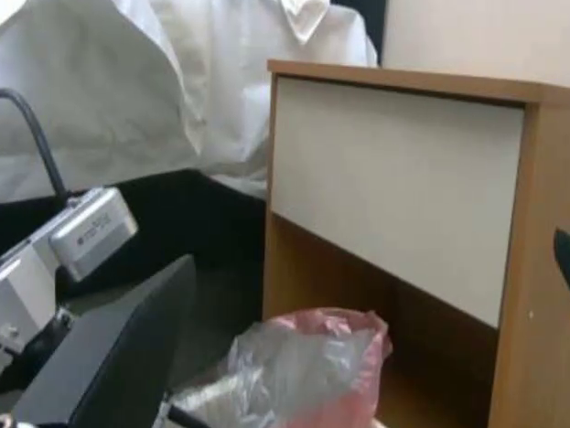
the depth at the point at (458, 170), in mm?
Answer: 398 mm
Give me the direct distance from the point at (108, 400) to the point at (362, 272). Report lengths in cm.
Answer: 74.2 cm
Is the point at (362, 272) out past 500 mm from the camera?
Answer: Yes
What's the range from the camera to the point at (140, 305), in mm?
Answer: 99 mm
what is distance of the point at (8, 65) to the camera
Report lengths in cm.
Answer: 48.4 cm
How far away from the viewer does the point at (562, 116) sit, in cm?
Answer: 36.0 cm
